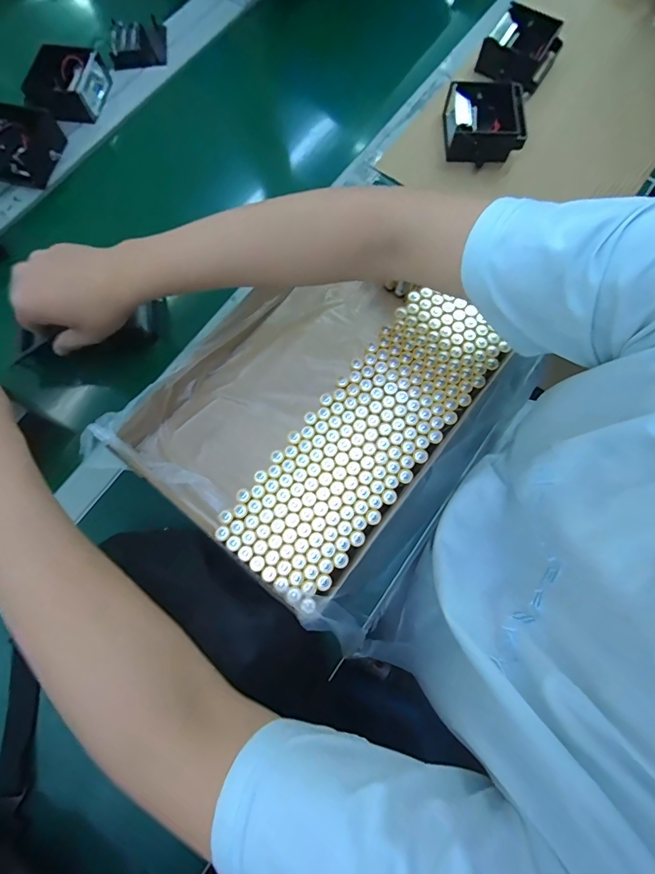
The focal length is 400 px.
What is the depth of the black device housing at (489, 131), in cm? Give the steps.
Edges: (478, 82), (478, 169)
Real size ≈ 11.0 cm
Size in the image = 169 - 82 = 87 px
Distance from the camera = focal length × real size / size in the image = 400 × 11.0 / 87 = 50.6 cm
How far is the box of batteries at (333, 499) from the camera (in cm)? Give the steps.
Edges: (471, 306), (260, 584)
Real size ≈ 36.1 cm
Size in the image = √((471 - 260)² + (584 - 306)²) = 349 px
Distance from the camera = focal length × real size / size in the image = 400 × 36.1 / 349 = 41.4 cm
